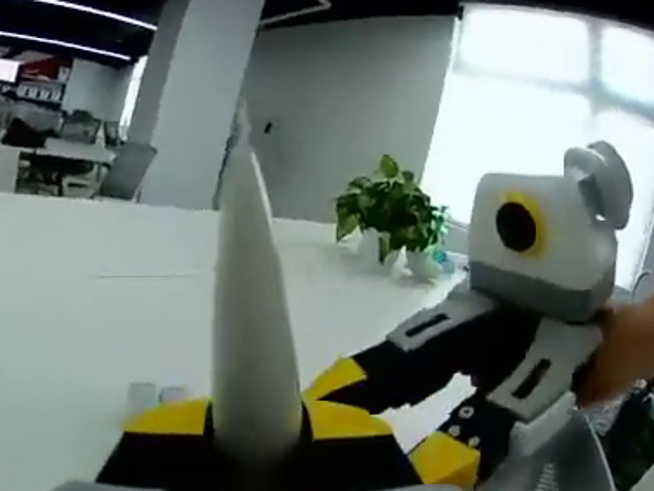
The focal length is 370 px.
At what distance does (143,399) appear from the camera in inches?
11.69

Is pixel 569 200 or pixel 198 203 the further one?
pixel 198 203

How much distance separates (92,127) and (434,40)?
343.9 cm

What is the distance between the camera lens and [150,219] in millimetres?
1006

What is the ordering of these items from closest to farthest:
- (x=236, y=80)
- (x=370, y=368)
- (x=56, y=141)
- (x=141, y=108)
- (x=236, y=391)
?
1. (x=236, y=391)
2. (x=370, y=368)
3. (x=56, y=141)
4. (x=141, y=108)
5. (x=236, y=80)

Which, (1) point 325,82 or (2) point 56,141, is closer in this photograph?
(2) point 56,141

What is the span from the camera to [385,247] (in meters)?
1.165

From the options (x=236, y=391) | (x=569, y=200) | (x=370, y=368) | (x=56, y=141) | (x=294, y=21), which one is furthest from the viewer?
(x=294, y=21)

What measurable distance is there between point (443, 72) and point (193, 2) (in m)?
2.041

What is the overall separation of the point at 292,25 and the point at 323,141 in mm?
1525

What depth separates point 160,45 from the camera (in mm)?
2488

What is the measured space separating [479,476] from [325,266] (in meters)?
0.978

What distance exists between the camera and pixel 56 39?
3567 millimetres

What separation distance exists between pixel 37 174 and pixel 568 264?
9.532ft

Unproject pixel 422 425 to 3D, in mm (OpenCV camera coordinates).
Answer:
(137, 240, 441)

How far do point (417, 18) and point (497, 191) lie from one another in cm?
319.2

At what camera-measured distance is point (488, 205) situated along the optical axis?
0.161 metres

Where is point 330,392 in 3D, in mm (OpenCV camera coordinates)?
(3, 63, 149)

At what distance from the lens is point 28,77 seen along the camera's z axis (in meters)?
3.468

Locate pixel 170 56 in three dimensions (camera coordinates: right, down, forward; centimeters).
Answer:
(-116.1, -147.8, 237.7)

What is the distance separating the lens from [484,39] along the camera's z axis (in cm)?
228.8

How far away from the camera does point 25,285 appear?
42.1 cm

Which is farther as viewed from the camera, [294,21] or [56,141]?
[294,21]
